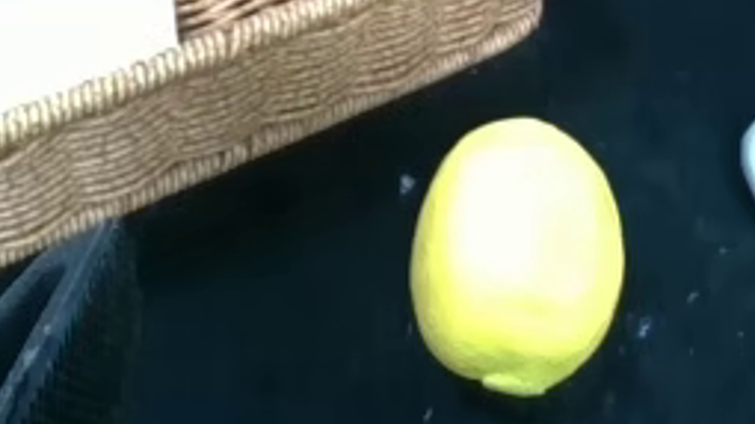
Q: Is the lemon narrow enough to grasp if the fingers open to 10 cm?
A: yes
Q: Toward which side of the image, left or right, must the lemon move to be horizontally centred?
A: left
